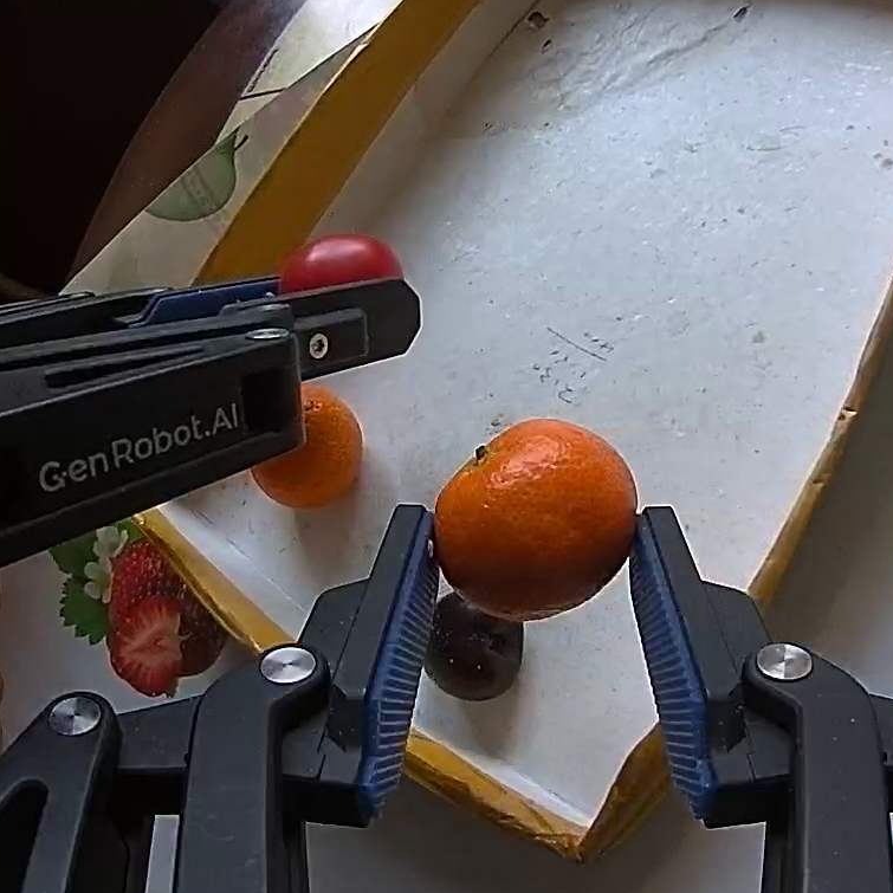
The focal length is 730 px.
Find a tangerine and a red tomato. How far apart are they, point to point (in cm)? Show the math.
Tangerine: pixel (532, 525), depth: about 10.9 cm
Red tomato: pixel (342, 258), depth: about 17.8 cm
Offset in the image plane: about 6.8 cm
Depth offset = 17.8 - 10.9 = 6.9 cm
Total distance = sqrt(offset in the image plane^2 + depth offset^2) = sqrt(6.8^2 + 6.9^2) = 9.7 cm
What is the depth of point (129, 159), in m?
0.45
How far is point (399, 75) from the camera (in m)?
0.26
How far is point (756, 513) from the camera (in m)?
0.17
